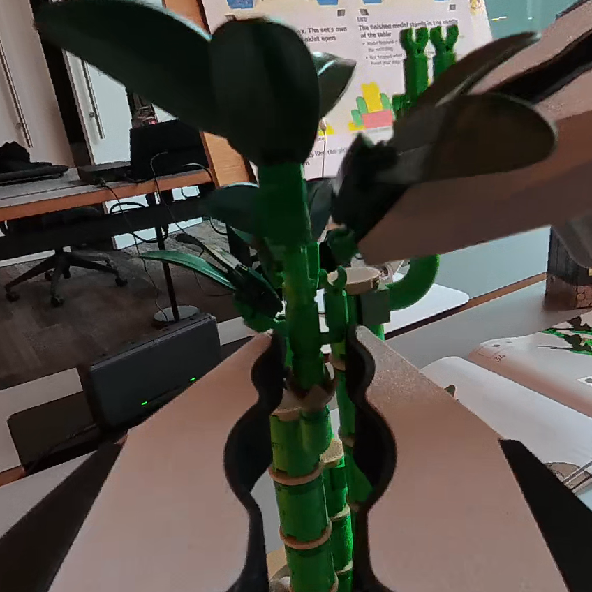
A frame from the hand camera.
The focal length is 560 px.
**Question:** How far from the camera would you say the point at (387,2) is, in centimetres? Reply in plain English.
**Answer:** From the lens, the point at (387,2) is about 56.8cm away.

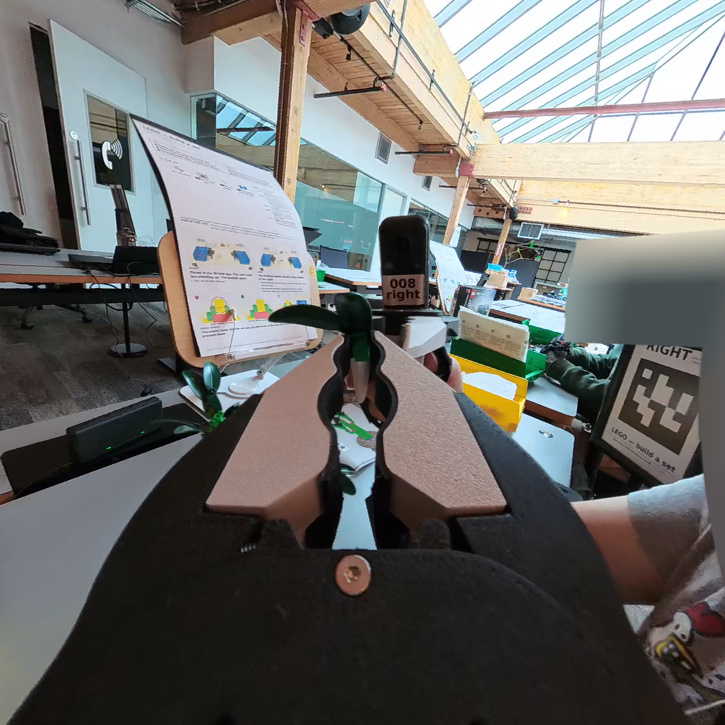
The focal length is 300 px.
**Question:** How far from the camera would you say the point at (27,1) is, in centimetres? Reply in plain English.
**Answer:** From the lens, the point at (27,1) is about 265.1cm away.

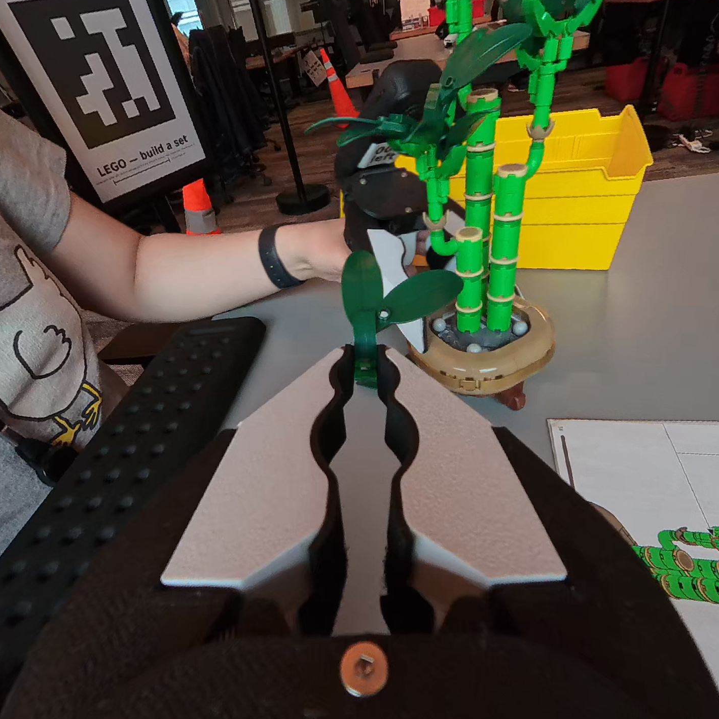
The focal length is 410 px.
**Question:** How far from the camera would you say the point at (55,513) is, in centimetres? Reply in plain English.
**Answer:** From the lens, the point at (55,513) is about 26.5cm away.

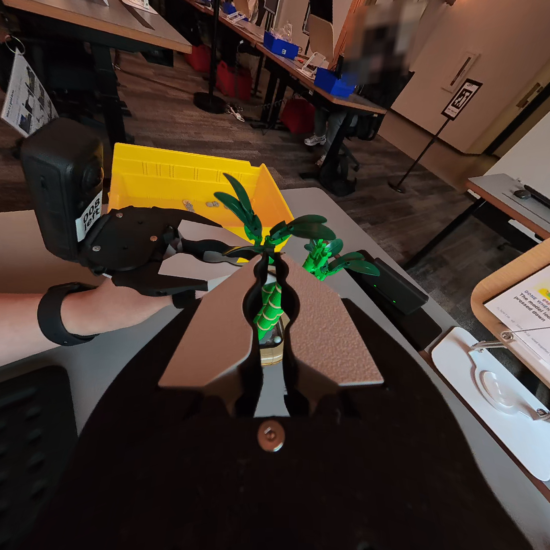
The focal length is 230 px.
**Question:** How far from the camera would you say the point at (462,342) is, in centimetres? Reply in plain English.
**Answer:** From the lens, the point at (462,342) is about 49.3cm away.

